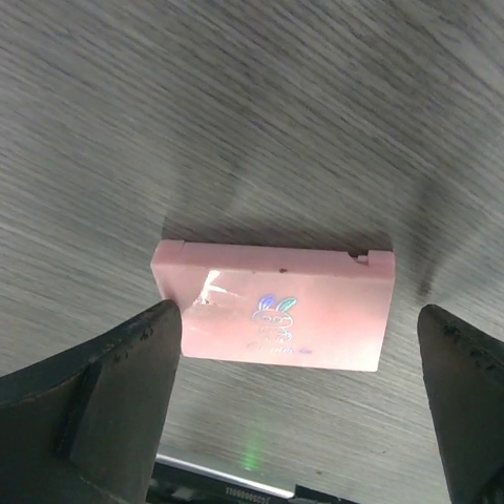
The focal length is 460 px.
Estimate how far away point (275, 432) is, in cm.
24.2
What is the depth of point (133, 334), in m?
0.11
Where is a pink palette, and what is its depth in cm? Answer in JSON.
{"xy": [285, 307], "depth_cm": 14.4}
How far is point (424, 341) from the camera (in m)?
0.14
